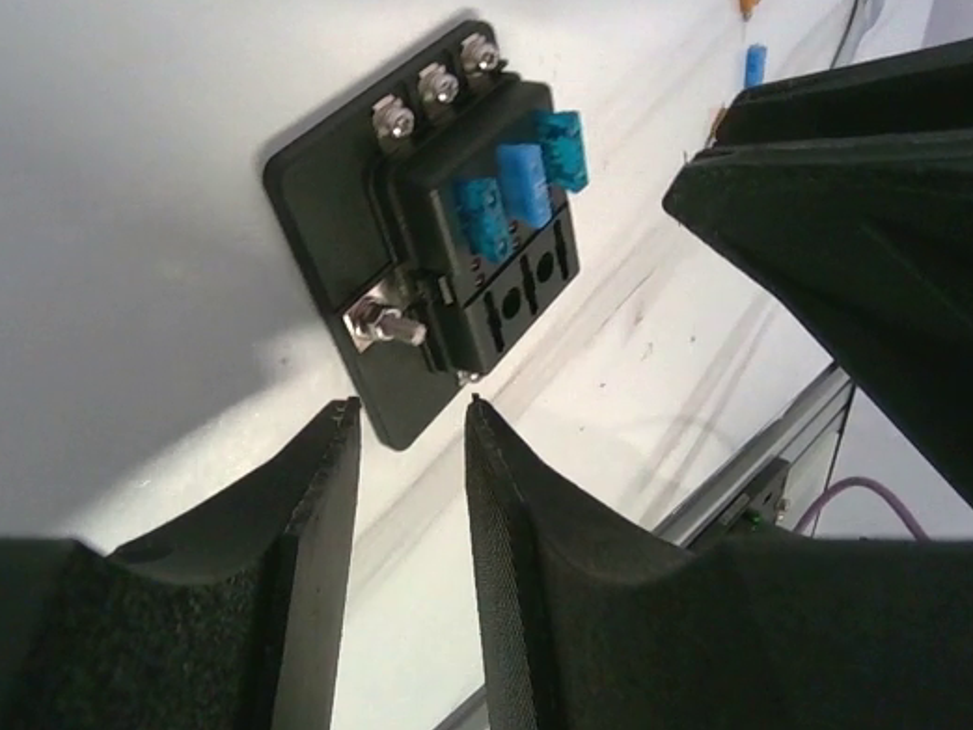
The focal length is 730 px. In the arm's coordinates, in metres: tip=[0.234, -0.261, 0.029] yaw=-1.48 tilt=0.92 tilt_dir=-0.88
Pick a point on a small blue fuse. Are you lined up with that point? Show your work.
Small blue fuse: pixel (520, 162)
Going straight down, the gripper lands at: (308, 372)
Offset right in the image ≈ 0.043 m
Offset up in the image ≈ 0.044 m
Image right, in the arm's axes = (cos(yaw), sin(yaw)) = (cos(-1.48), sin(-1.48)) = (0.091, -0.996)
Image up, in the arm's axes = (-sin(yaw), cos(yaw)) = (0.996, 0.091)
Move = offset right × image right + offset up × image up = 0.043 × (0.091, -0.996) + 0.044 × (0.996, 0.091) = (0.048, -0.039) m
New position = tip + move = (0.234, -0.261) + (0.048, -0.039) = (0.282, -0.300) m
Length of the move = √(0.048² + (-0.039)²) = 0.062 m
Lined up (within 0.02 m)? 0.062 ≥ 0.02, so no
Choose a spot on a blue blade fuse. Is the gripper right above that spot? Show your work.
Blue blade fuse: pixel (757, 54)
Going straight down, the gripper lands at: (308, 372)
Offset right in the image ≈ 0.238 m
Offset up in the image ≈ 0.059 m
Image right, in the arm's axes = (cos(yaw), sin(yaw)) = (cos(-1.48), sin(-1.48)) = (0.091, -0.996)
Image up, in the arm's axes = (-sin(yaw), cos(yaw)) = (0.996, 0.091)
Move = offset right × image right + offset up × image up = 0.238 × (0.091, -0.996) + 0.059 × (0.996, 0.091) = (0.080, -0.232) m
New position = tip + move = (0.234, -0.261) + (0.080, -0.232) = (0.314, -0.493) m
Length of the move = √(0.080² + (-0.232)²) = 0.245 m
Lined up (within 0.02 m)? 0.245 ≥ 0.02, so no
